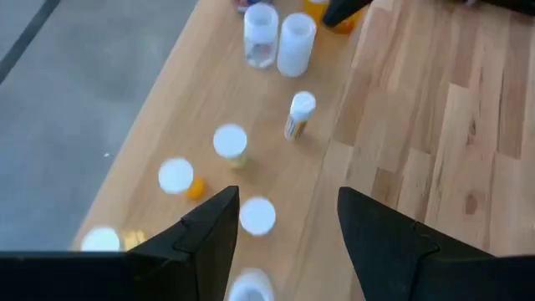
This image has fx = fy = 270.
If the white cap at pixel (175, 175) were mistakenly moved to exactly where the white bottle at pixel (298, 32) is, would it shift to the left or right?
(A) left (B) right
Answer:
(B)
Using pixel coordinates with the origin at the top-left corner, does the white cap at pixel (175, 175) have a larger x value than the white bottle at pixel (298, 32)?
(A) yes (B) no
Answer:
(B)
